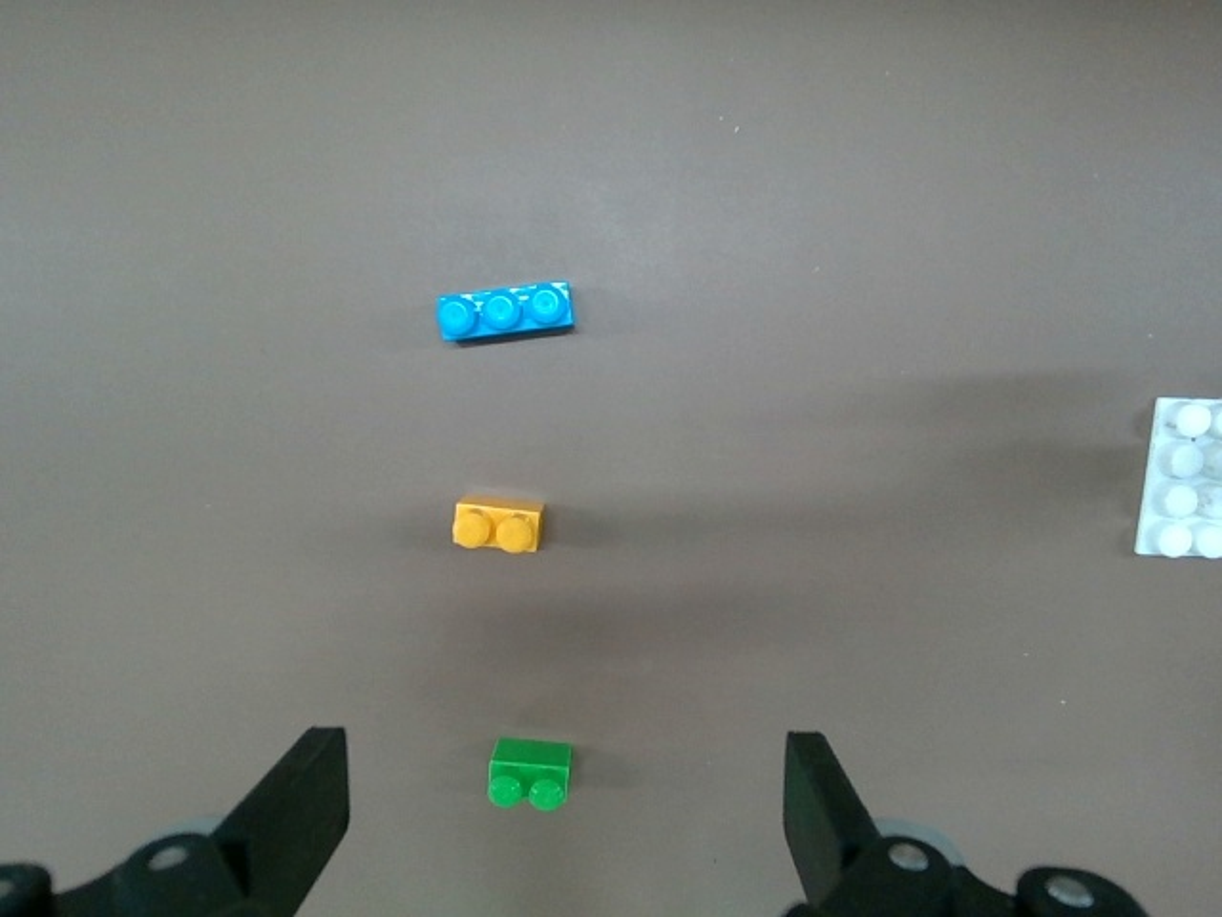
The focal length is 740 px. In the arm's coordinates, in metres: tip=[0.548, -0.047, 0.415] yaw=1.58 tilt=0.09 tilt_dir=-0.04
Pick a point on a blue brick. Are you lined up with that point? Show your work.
Blue brick: at (505, 312)
Spot straight below the gripper: (606, 451)
Error right in the image ≈ -0.067 m
Error up in the image ≈ 0.107 m
Image right, in the arm's axes = (cos(yaw), sin(yaw)) = (cos(1.58), sin(1.58)) = (-0.009, 1.000)
Image up, in the arm's axes = (-sin(yaw), cos(yaw)) = (-1.000, -0.009)
Move = error right * image right + error up * image up = -0.067 * (-0.009, 1.000) + 0.107 * (-1.000, -0.009) = (-0.106, -0.068) m
Target = tip + move = (0.548, -0.047) + (-0.106, -0.068) = (0.442, -0.115) m
Length of the move = sqrt((-0.106)^2 + (-0.068)^2) = 0.126 m
Lined up (within 0.02 m)? 0.126 >= 0.02, so no
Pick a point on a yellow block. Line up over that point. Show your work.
Yellow block: at (499, 526)
Spot straight below the gripper: (606, 451)
Error right in the image ≈ -0.078 m
Error up in the image ≈ -0.046 m
Image right, in the arm's axes = (cos(yaw), sin(yaw)) = (cos(1.58), sin(1.58)) = (-0.009, 1.000)
Image up, in the arm's axes = (-sin(yaw), cos(yaw)) = (-1.000, -0.009)
Move = error right * image right + error up * image up = -0.078 * (-0.009, 1.000) + (-0.046) * (-1.000, -0.009) = (0.047, -0.078) m
Target = tip + move = (0.548, -0.047) + (0.047, -0.078) = (0.595, -0.125) m
Length of the move = sqrt(0.047^2 + (-0.078)^2) = 0.091 m
Already lined up (within 0.02 m)? 0.091 >= 0.02, so no
